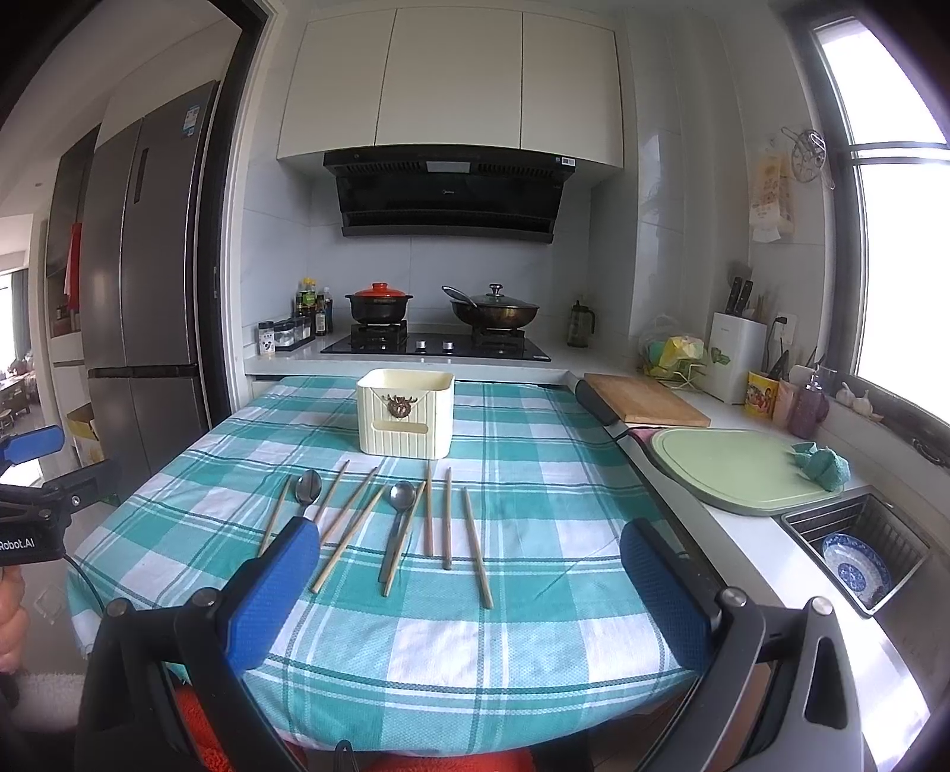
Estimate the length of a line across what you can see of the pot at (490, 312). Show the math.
Real size ≈ 30.2 cm
Opposite edges: (452, 307), (538, 307)
Apparent size = 538 − 452 = 86 px
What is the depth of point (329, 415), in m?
0.789
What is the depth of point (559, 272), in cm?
150.2
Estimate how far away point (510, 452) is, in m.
0.668
